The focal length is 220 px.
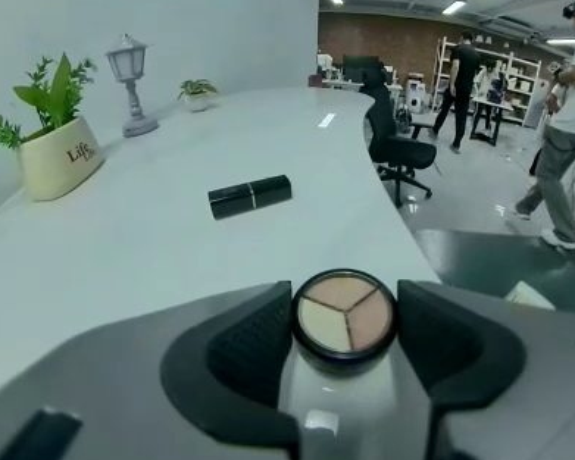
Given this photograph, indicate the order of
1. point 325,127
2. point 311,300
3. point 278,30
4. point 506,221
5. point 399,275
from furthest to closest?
point 506,221, point 278,30, point 325,127, point 399,275, point 311,300

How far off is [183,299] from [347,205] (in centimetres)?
15.1

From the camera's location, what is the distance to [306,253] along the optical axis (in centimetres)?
16.6

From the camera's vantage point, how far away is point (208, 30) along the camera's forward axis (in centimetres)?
52.5

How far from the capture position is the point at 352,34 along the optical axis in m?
3.79

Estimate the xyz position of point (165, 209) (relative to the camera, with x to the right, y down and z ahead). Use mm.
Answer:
(-121, -16, 217)

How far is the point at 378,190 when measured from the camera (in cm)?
21.3

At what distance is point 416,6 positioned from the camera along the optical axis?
9.193 ft

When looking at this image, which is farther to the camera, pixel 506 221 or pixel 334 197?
pixel 506 221

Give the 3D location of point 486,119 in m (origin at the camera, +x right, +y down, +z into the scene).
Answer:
(3.690, -1.922, 2.724)

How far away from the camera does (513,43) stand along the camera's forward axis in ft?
7.49

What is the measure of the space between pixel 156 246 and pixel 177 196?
0.07 m

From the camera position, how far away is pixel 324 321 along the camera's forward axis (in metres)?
0.10

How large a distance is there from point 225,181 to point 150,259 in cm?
11.4

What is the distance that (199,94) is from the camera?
1.533 feet

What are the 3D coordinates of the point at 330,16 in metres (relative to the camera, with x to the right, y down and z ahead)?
(0.751, -5.055, 3.696)

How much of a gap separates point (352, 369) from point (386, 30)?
6.13 meters

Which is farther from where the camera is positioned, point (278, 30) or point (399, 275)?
point (278, 30)

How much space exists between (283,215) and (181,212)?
0.10m

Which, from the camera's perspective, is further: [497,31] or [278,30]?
[497,31]

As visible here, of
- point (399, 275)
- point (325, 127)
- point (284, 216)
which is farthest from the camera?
point (325, 127)

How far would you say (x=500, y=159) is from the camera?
2243mm

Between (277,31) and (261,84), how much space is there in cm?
33.5
